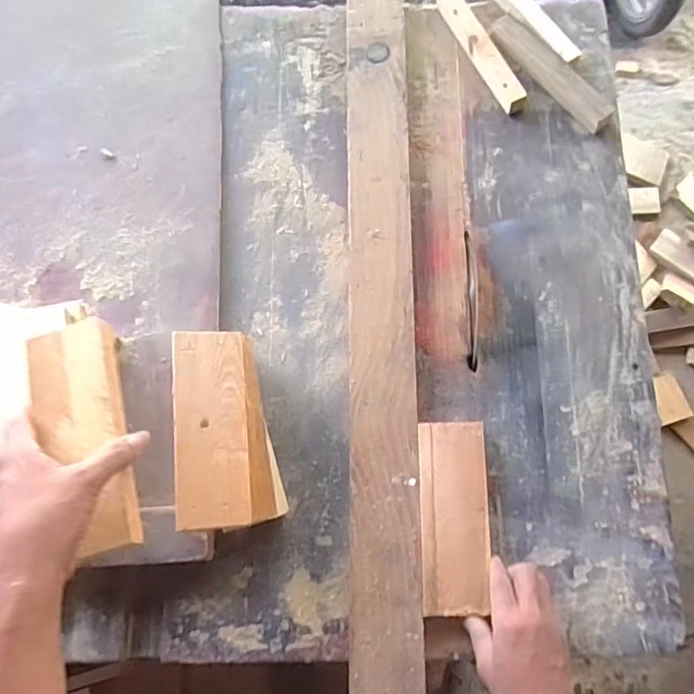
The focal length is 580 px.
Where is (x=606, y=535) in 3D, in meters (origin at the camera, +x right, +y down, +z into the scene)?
(0.270, 0.196, 0.577)

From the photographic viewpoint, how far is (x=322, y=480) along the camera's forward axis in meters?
0.619

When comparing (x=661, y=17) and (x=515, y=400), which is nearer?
(x=515, y=400)

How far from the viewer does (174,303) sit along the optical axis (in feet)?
2.251

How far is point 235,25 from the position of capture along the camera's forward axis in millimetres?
827

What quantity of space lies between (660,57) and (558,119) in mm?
1678

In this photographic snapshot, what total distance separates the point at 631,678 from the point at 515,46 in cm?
136.3

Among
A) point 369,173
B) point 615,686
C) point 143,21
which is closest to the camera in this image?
point 369,173

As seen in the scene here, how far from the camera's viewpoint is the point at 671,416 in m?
1.457

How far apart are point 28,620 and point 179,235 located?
0.464 m

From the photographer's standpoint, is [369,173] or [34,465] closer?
[34,465]

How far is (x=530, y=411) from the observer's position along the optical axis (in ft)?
2.062

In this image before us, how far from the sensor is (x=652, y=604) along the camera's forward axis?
0.553 metres

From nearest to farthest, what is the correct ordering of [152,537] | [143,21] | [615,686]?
[152,537] < [143,21] < [615,686]

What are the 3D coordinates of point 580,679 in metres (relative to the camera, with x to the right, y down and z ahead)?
(0.562, 0.800, 1.314)

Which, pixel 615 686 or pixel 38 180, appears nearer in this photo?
pixel 38 180

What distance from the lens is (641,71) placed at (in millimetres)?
1978

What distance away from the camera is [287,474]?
628mm

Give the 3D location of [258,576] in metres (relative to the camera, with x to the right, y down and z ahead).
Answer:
(-0.092, 0.238, 0.594)

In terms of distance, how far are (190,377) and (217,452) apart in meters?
0.080

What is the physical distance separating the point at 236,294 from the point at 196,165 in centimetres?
17.8

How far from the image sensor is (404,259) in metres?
0.679

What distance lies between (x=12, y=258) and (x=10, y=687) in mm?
507
